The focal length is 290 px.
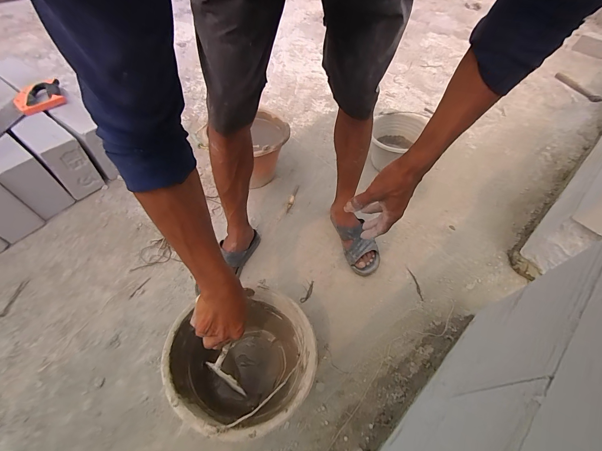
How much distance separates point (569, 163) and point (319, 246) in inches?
51.63

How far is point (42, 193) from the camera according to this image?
888 millimetres

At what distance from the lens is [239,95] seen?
49.7 centimetres

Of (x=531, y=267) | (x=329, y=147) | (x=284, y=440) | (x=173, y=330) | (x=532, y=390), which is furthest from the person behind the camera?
(x=329, y=147)

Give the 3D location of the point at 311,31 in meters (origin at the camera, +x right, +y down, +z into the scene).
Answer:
(0.073, -1.313, 1.916)

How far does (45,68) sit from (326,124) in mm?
1468

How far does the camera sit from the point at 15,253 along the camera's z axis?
86.0 centimetres

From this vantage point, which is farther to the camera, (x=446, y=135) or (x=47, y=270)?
(x=47, y=270)

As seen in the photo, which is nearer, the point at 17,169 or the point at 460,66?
the point at 460,66

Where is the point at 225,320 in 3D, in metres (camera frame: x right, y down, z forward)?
(-0.120, 0.152, 0.459)

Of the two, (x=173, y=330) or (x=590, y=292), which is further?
(x=173, y=330)

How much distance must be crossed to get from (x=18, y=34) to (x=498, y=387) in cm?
264.1

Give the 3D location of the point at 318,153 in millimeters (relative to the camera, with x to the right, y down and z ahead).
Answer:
(78, -311, 1218)

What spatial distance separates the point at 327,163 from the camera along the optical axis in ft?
3.87

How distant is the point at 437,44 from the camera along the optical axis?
2.12m

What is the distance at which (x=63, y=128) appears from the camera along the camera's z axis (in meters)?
0.88

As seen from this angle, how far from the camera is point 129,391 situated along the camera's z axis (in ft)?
2.22

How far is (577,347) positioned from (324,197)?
819mm

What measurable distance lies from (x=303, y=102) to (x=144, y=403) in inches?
53.22

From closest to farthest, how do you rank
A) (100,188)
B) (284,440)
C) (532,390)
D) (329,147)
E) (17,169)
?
(532,390)
(284,440)
(17,169)
(100,188)
(329,147)

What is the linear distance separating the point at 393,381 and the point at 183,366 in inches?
19.71

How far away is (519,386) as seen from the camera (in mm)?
350

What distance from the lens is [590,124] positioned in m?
1.60
